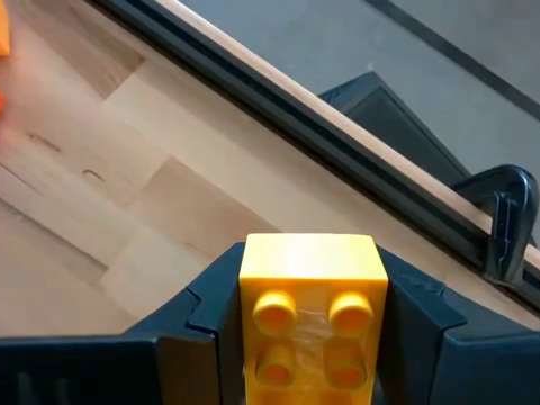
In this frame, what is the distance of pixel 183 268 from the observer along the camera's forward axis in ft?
0.702

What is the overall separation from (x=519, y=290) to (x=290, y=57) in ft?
3.962

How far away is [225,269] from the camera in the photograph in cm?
8.6

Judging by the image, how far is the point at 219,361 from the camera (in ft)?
0.202

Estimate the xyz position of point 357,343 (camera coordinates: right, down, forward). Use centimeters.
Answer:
(2.0, 3.2, 8.3)

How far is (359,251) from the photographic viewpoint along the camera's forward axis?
88 millimetres

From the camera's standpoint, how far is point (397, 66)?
53.27 inches

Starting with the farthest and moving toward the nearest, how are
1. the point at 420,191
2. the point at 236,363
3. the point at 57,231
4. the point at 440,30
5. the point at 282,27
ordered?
the point at 440,30 → the point at 282,27 → the point at 420,191 → the point at 57,231 → the point at 236,363

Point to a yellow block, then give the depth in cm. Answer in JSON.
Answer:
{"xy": [312, 298], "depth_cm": 7.9}

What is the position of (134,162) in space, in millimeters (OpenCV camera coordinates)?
(-83, -25, 225)

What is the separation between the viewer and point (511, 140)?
4.419 ft

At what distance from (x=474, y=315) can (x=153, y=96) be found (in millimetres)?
225

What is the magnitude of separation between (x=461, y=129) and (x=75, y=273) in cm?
141.5

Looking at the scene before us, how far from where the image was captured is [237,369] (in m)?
0.077

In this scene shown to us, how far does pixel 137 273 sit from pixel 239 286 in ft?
0.487

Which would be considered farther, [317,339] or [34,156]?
[34,156]

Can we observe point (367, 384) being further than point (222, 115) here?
No

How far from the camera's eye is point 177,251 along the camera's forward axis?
21.6cm
